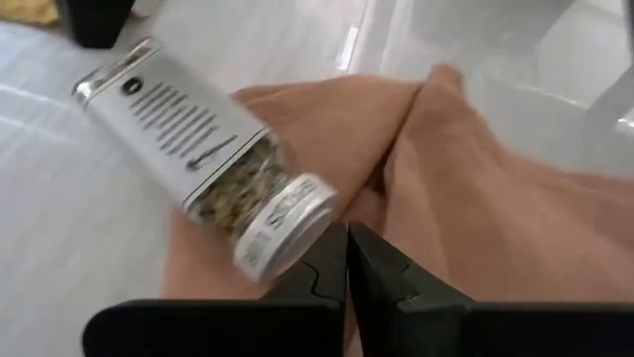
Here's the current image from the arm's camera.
- How far is the pink cloth at (466, 209) from where the picture was taken? No need to be exact. Tell me briefly.
- I'd say 148 millimeters.
- Depth check: which is nearer the camera, the white-lidded spice jar at (189, 140) or the surface at (212, 68)? Tell me briefly.
- Closer: the white-lidded spice jar at (189, 140)
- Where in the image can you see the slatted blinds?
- I don't see the slatted blinds anywhere in the frame.
- Would you say the surface at (377, 31) is behind the surface at (48, 155), depth-wise, from the camera's view?
- yep
